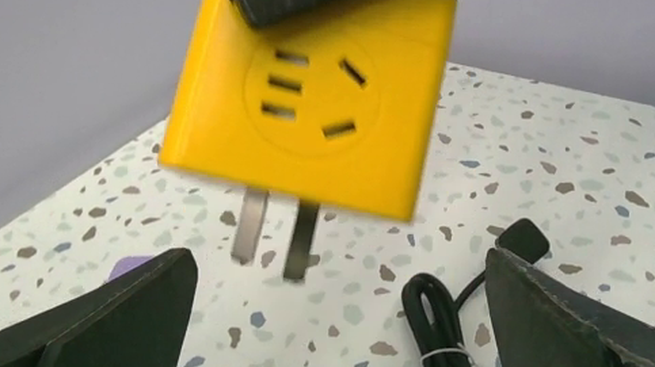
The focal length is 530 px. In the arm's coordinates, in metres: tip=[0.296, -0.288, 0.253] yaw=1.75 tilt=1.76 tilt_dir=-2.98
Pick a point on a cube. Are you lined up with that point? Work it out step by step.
Cube: pixel (312, 95)
Spot straight below the gripper: (338, 260)
Gap right in the picture ≈ -0.002 m
Gap up in the picture ≈ 0.002 m
Picture right, in the arm's axes = (cos(yaw), sin(yaw)) = (cos(1.75), sin(1.75)) = (-0.178, 0.984)
Picture up, in the arm's axes = (-sin(yaw), cos(yaw)) = (-0.984, -0.178)
Move = gap right · picture right + gap up · picture up = -0.002 · (-0.178, 0.984) + 0.002 · (-0.984, -0.178) = (-0.002, -0.002) m
New position = tip + move = (0.296, -0.288) + (-0.002, -0.002) = (0.294, -0.290) m
Length of the move = √((-0.002)² + (-0.002)²) = 0.003 m
Lined up (within 0.02 m)? 0.003 < 0.02, so yes
